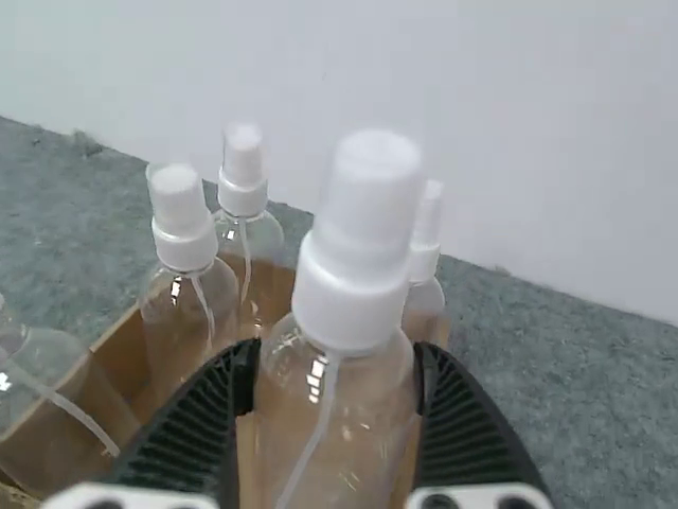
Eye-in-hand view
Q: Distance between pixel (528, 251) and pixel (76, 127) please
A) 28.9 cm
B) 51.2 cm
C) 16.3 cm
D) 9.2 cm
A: B) 51.2 cm
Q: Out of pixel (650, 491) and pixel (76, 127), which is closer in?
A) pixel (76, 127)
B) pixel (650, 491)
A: B) pixel (650, 491)
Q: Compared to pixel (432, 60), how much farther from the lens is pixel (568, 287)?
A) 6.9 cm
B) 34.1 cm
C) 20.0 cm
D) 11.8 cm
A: A) 6.9 cm
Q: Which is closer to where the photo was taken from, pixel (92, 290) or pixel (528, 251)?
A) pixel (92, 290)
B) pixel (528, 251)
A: A) pixel (92, 290)
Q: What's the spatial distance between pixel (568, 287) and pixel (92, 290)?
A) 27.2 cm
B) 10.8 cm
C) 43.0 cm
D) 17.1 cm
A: C) 43.0 cm
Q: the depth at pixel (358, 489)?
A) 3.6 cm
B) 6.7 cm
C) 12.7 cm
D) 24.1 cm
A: C) 12.7 cm
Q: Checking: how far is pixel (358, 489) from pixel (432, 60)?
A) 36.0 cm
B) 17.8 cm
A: A) 36.0 cm
